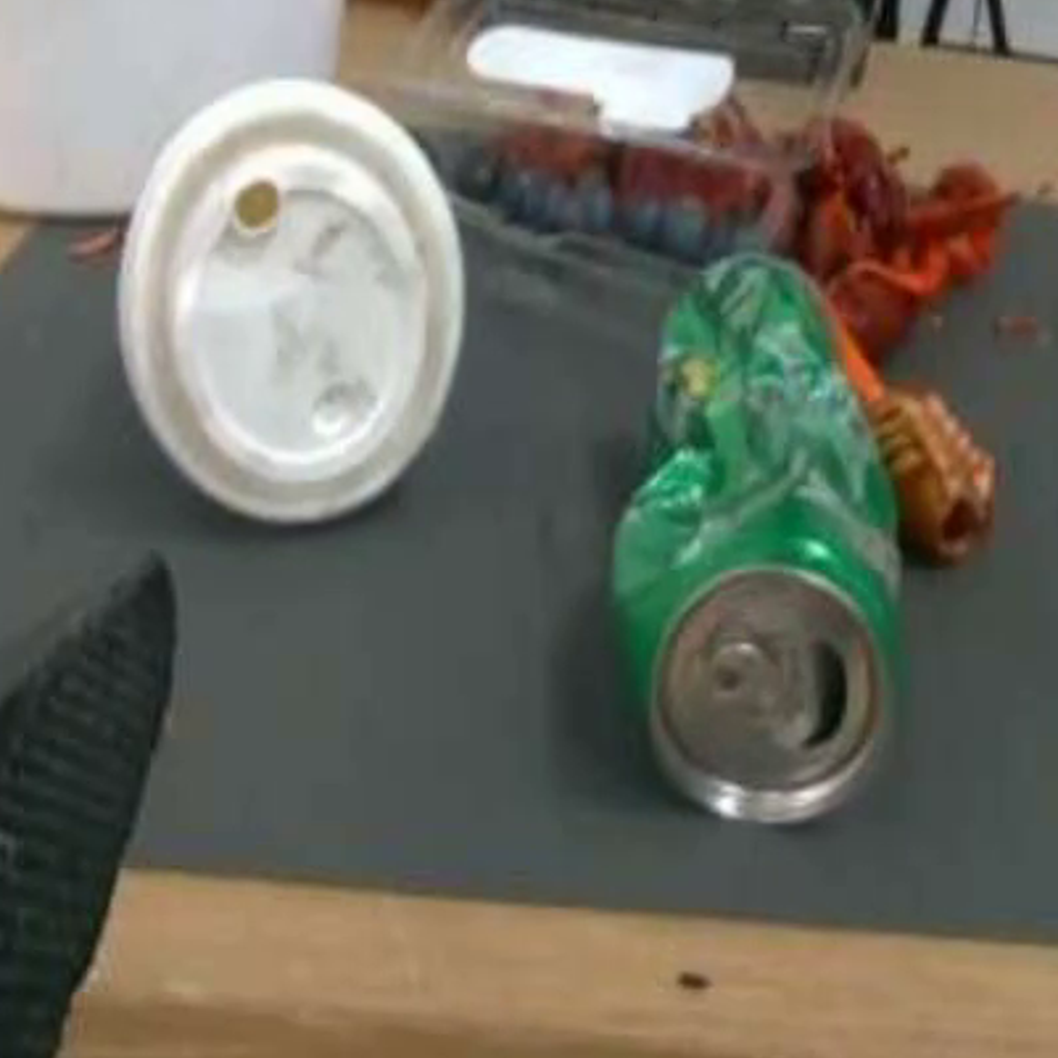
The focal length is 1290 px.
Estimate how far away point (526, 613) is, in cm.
34.6
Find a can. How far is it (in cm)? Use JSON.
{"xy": [755, 558], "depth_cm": 27.3}
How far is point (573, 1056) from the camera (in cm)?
25.0
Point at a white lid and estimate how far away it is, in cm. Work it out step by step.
Location: (291, 267)
Edges: (120, 300), (463, 300)
Size in the image = 463 - 120 = 343 px
Real size ~ 9.0 cm
Depth = focal length * real size / size in the image = 1290 * 9.0 / 343 = 33.8 cm
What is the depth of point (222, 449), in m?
0.341
